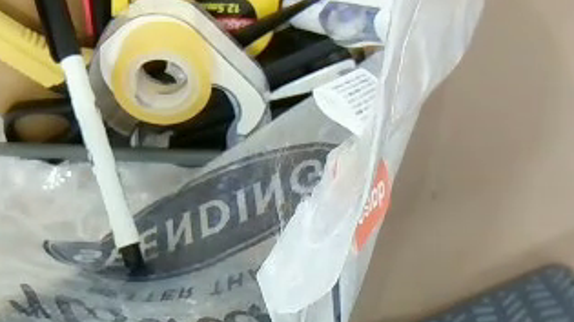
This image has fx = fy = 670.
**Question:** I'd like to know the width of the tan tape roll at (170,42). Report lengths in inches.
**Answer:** The tan tape roll at (170,42): about 1.8 inches.

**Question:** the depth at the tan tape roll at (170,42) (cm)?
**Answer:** Depth: 28.7 centimeters.

